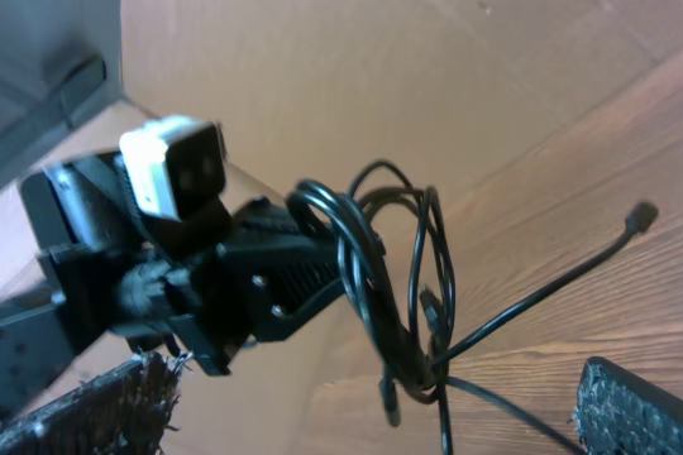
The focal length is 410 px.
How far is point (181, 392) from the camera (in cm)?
87.9
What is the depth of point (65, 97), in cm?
315.4
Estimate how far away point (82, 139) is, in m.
1.03
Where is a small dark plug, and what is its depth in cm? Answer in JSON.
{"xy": [641, 216], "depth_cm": 42.2}
